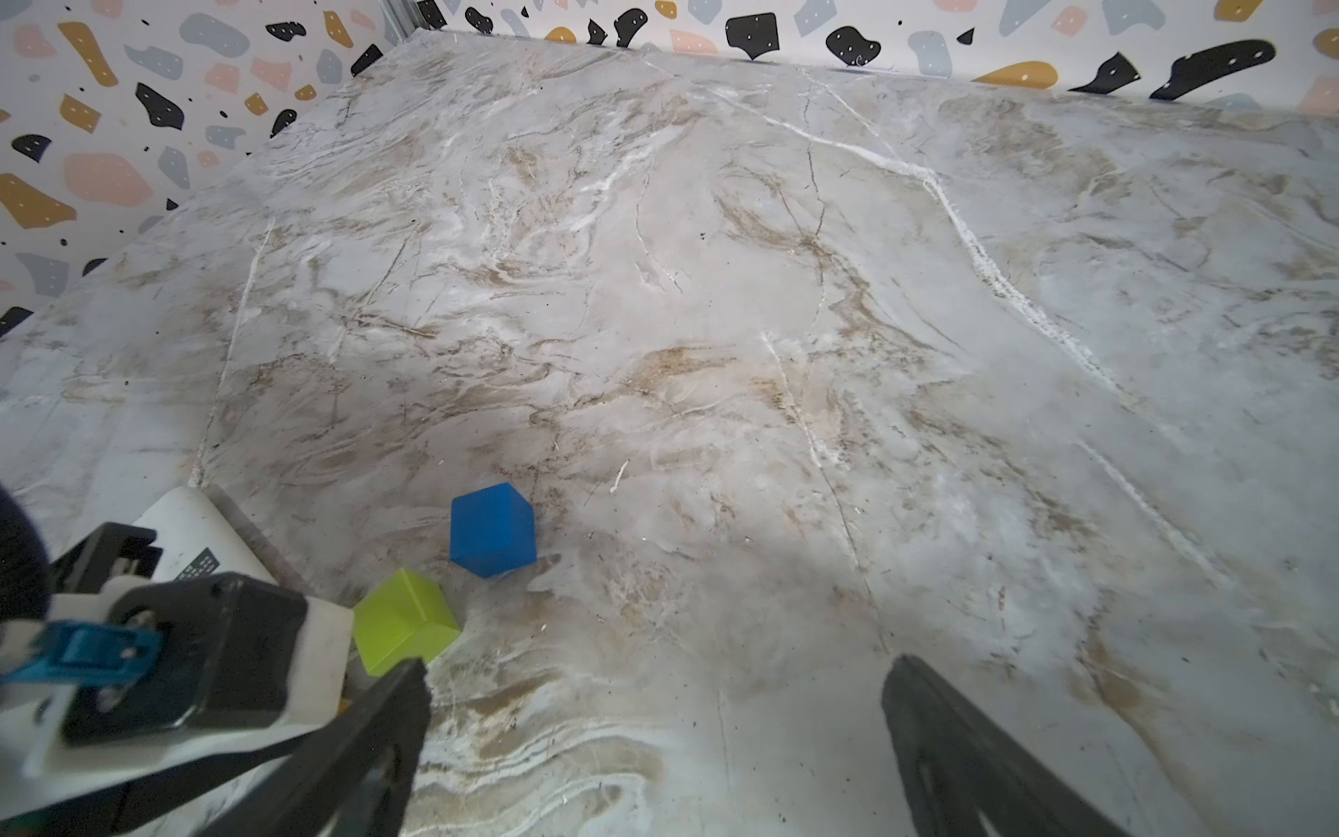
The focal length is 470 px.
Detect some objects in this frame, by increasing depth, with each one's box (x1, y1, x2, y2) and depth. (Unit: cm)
1. green cube: [354, 569, 461, 676]; 20.5 cm
2. blue cube: [450, 483, 536, 578]; 21.7 cm

